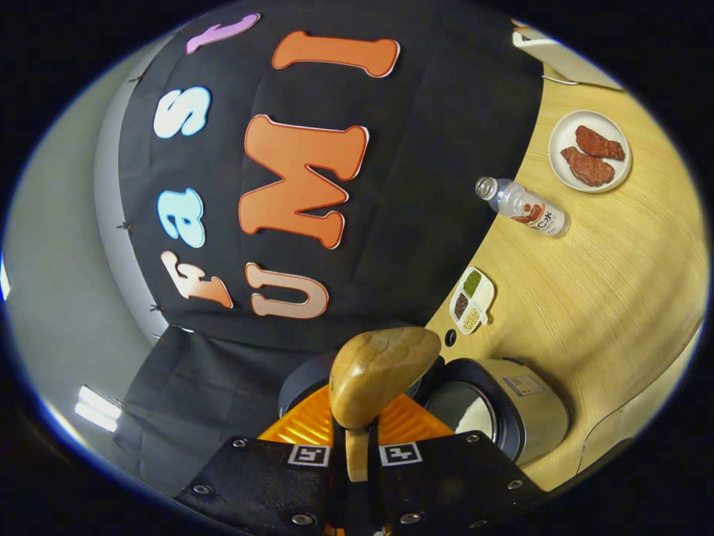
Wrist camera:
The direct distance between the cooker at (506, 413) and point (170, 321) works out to 1.322 meters.
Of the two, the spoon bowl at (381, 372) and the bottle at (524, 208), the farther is the bottle.
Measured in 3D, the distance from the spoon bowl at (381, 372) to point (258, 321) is 0.845 meters.
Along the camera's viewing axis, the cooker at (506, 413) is 0.174 meters out.
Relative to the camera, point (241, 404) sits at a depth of 0.793 meters.
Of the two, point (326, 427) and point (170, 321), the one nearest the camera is point (326, 427).
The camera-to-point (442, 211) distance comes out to 0.565 meters.
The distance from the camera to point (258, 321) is 0.814 meters.
